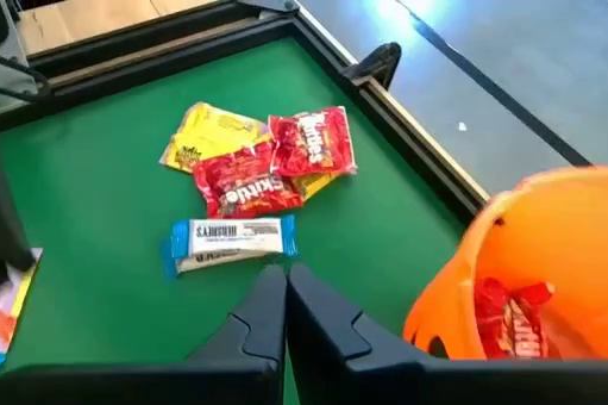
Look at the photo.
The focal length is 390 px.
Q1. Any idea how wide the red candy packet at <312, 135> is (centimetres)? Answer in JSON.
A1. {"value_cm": 6.5}

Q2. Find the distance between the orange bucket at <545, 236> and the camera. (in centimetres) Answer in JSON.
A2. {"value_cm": 22.9}

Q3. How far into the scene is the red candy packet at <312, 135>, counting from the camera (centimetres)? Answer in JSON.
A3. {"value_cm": 33.9}

